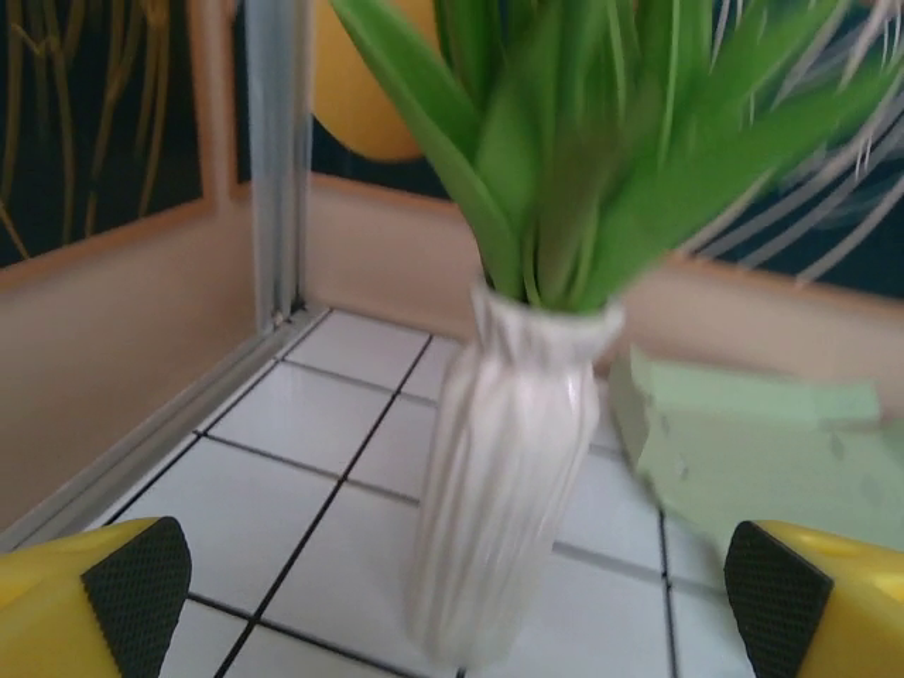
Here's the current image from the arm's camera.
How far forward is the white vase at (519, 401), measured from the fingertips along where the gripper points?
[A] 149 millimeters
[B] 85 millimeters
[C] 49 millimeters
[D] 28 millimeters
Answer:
B
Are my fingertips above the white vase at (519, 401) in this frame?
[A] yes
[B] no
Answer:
B
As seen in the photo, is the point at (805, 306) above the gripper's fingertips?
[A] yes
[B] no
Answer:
A
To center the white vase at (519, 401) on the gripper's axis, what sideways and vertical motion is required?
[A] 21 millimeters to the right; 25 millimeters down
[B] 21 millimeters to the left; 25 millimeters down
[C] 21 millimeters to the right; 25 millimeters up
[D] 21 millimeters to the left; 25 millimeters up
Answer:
A
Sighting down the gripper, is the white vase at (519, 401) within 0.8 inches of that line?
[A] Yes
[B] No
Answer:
B
